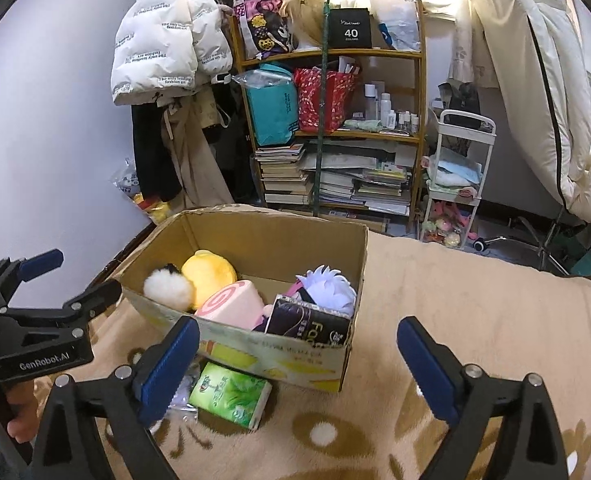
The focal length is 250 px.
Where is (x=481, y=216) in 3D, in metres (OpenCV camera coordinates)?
(0.961, -0.129, 1.039)

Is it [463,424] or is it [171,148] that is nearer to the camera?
[463,424]

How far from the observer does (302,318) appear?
0.617ft

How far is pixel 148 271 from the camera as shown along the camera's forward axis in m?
0.265

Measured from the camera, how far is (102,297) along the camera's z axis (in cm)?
13.2

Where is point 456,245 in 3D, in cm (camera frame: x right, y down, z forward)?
(63.8, 1.6, 85.4)

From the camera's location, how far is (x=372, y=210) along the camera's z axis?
1.018 m

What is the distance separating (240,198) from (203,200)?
0.583 ft

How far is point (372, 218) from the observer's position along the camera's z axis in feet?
3.504

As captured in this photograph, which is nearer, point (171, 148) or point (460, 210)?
point (171, 148)

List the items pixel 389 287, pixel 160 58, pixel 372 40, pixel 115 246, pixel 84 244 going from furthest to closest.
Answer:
pixel 115 246 → pixel 84 244 → pixel 372 40 → pixel 160 58 → pixel 389 287

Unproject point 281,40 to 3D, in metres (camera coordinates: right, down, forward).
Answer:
(-0.055, -0.762, 0.739)

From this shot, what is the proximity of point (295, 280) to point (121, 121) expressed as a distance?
1.175 metres

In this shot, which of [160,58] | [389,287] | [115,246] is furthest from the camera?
[115,246]

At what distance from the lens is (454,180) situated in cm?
69.3

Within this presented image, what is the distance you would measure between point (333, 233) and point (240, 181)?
986 mm

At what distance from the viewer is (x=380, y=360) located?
0.813ft

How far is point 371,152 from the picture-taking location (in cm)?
95.8

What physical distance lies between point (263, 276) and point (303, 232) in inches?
4.16

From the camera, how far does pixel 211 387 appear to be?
21.4 centimetres

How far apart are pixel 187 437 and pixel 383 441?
8.13 inches

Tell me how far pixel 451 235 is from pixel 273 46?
1008mm

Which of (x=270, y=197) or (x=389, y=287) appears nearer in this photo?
(x=389, y=287)
